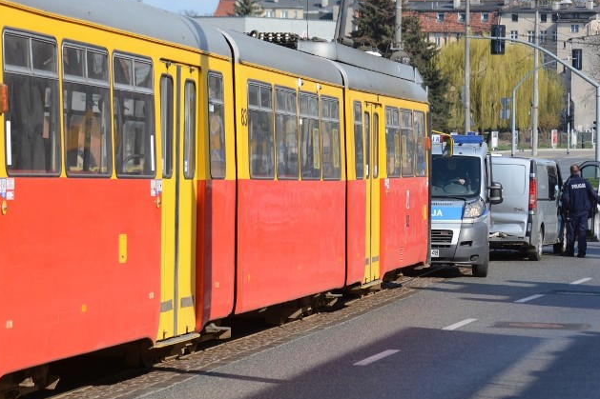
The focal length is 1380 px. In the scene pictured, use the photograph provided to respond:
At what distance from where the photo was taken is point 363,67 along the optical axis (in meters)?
18.7

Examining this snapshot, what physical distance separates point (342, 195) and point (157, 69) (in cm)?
593

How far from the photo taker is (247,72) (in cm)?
1352

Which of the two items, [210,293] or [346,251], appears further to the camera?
[346,251]

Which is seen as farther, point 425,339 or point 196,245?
point 425,339

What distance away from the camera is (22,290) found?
8977 millimetres

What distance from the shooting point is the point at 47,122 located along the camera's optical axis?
935 centimetres

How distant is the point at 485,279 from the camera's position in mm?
22552

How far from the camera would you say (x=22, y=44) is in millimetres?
9070

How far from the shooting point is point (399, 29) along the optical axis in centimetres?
3685

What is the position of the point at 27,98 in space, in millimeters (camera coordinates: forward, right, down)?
(9093, -1808, -670)

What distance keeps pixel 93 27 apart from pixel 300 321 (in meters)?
7.12

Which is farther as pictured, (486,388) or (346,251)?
(346,251)

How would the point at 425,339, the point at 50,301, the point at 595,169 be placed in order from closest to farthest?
the point at 50,301 < the point at 425,339 < the point at 595,169

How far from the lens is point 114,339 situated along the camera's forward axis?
10442mm

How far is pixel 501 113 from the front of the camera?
79.5m

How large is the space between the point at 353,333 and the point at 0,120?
712 cm

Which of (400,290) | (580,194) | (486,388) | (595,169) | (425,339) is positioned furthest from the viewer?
(595,169)

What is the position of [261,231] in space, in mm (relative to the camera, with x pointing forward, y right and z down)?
(13905, -385, 328)

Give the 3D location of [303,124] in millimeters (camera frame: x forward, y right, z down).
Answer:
(15292, 42, -838)

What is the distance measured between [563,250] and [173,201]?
18.8 m

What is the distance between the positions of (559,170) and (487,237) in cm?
845

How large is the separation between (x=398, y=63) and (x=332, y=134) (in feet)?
15.8
